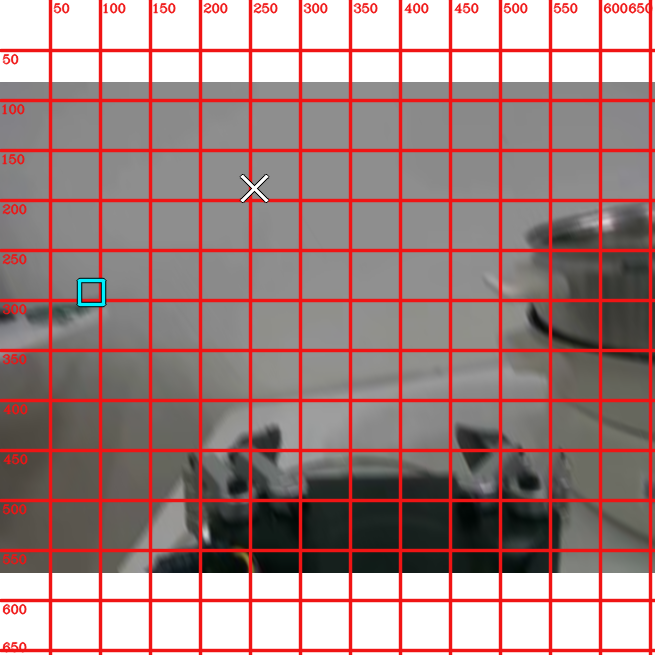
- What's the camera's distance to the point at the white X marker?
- 64cm
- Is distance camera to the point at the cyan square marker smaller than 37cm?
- no
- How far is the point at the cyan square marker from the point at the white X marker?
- 31cm
